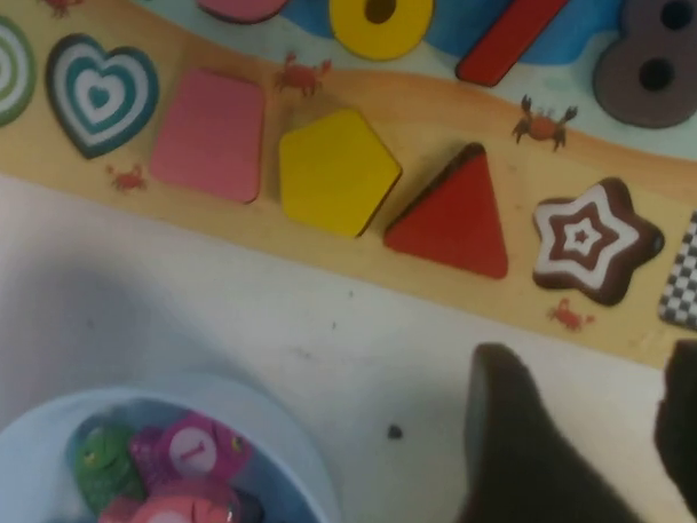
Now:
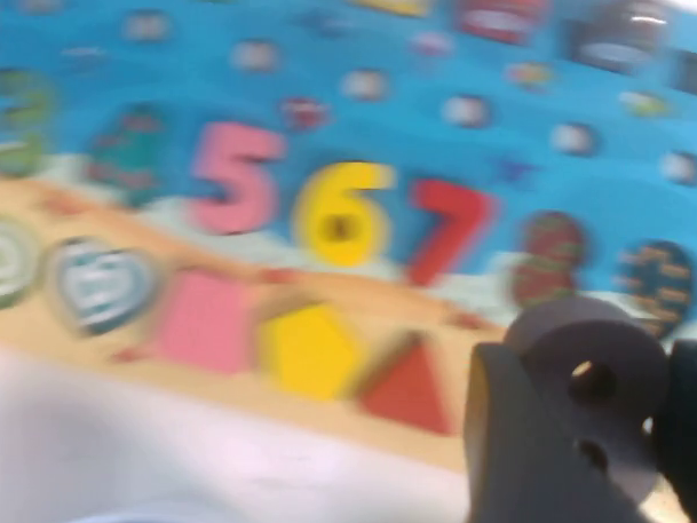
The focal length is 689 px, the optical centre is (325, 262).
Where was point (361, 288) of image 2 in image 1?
[405, 90]
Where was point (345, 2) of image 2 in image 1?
out of view
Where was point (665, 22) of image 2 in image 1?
out of view
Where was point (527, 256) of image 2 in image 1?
[631, 40]
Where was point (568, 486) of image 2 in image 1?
on the gripper
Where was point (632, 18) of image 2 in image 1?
out of view
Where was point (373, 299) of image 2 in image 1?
[421, 103]
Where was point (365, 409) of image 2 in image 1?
[408, 240]
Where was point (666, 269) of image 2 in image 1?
out of view
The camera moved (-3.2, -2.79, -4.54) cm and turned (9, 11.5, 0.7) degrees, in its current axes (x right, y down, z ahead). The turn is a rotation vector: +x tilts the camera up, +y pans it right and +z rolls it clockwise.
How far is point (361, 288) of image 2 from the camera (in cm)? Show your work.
Same point in image 1: (405, 90)
Lens distortion: small
Corrected for the turn = (405, 90) rotated by (-9, -11.5, -0.7) degrees = (264, 202)
Shift in x = 264 - 361 = -97 px
Pixels from centre = 264 - 325 = -61 px
Depth = (focal length * move right - pixels from centre * move ahead) / shift = (689 * (-3.2) - (-61) * (-4.54)) / (-97) = (-2204.8 - 276.94) / (-97) = -2481.74 / (-97) = 25.6 cm
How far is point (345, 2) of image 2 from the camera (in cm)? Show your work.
Same point in image 1: out of view, so can't triangulate
Depth by eye ≈ 25.4 cm
